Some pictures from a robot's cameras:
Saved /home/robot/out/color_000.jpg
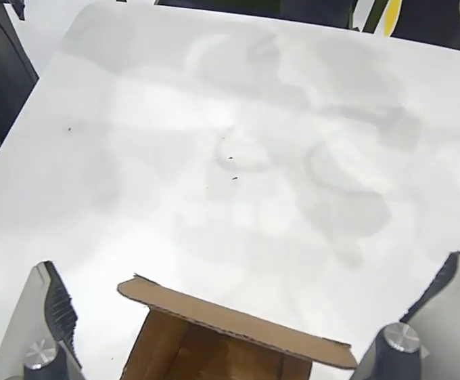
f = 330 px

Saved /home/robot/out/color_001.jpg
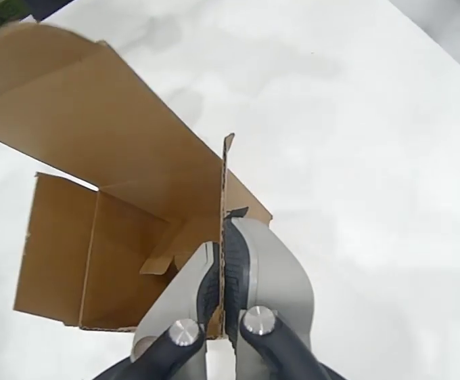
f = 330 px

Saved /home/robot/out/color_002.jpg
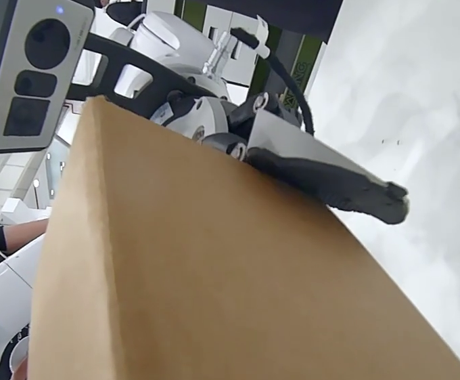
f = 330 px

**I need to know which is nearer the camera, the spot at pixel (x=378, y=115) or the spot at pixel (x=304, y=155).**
The spot at pixel (x=304, y=155).

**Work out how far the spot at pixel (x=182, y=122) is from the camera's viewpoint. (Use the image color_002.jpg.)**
Around 7.4 inches.

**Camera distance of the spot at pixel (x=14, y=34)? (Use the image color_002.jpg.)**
Around 4.3 inches.

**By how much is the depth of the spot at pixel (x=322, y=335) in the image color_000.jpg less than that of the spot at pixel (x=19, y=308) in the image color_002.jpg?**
6.5 inches.

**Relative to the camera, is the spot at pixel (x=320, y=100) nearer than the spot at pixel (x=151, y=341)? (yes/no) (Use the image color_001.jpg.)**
No.

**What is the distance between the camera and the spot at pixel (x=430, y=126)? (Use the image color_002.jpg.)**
Around 12.0 inches.

